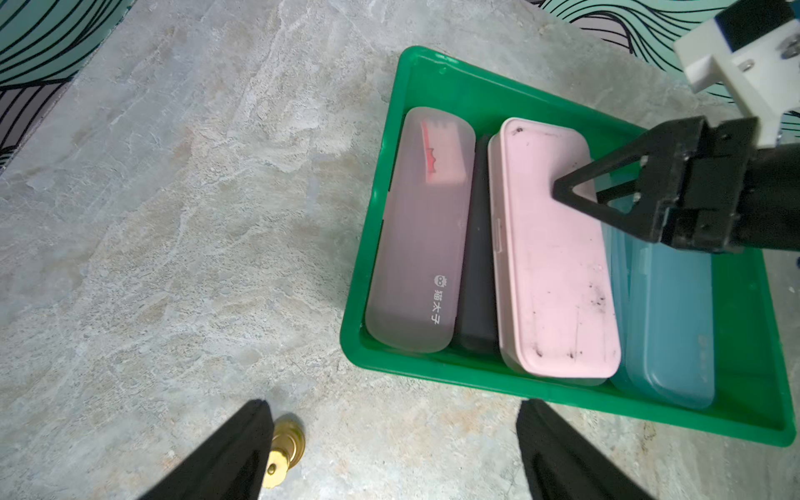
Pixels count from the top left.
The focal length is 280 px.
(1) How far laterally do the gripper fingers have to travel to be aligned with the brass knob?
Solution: 7.0 centimeters to the left.
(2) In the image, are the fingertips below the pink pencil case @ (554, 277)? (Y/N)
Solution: Y.
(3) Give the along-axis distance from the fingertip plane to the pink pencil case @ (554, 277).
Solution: 12.8 centimeters.
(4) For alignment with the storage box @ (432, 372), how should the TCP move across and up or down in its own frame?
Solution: 2.3 centimeters to the right, then 5.6 centimeters down.
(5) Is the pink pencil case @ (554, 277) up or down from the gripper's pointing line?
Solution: Down.
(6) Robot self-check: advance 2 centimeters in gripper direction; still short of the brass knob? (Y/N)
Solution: Y.
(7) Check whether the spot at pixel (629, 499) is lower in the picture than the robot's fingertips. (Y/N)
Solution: Y.
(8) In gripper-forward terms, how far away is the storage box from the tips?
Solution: 6.4 centimeters.
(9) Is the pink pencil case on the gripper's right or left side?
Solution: Right.
